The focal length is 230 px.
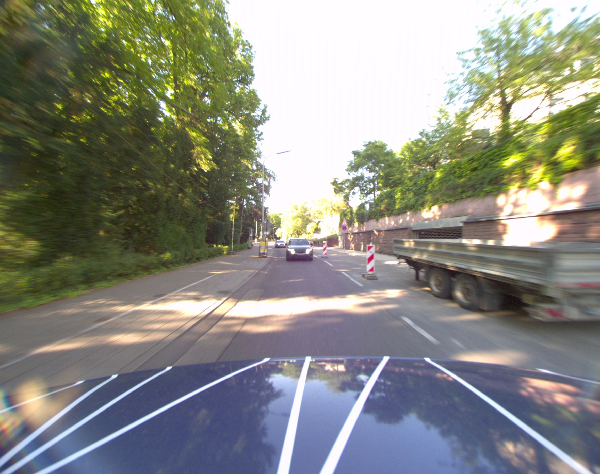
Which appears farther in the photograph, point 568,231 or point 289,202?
point 289,202

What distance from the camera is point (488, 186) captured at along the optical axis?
10477 mm

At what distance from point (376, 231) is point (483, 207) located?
12135mm

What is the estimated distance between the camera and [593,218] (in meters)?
6.10

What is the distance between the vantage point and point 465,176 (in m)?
12.4

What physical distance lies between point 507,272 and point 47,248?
9.71 metres

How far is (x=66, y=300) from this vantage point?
5514 mm

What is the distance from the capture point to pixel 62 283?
5.42 metres

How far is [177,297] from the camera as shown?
20.9ft

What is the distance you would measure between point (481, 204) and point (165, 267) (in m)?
14.6

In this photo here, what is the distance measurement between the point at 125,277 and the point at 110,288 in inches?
25.7

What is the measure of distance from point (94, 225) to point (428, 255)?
9269 millimetres

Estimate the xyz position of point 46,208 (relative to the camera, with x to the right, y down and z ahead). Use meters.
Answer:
(-5.83, -0.66, 5.57)

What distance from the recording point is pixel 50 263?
6.16 m

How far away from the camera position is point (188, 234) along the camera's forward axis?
41.8 ft

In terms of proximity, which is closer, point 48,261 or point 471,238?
point 48,261

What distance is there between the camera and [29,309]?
4.75 metres

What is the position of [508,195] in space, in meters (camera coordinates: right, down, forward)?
(8.75, -1.72, 9.38)

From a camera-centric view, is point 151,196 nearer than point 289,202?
Yes

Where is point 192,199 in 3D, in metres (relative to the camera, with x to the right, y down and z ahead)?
(-5.35, -1.85, 11.81)

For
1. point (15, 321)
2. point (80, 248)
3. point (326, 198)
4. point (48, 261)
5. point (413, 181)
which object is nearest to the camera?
point (15, 321)

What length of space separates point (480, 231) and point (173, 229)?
14.1 m

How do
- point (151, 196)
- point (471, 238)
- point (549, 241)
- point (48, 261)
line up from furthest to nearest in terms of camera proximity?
point (471, 238), point (151, 196), point (549, 241), point (48, 261)
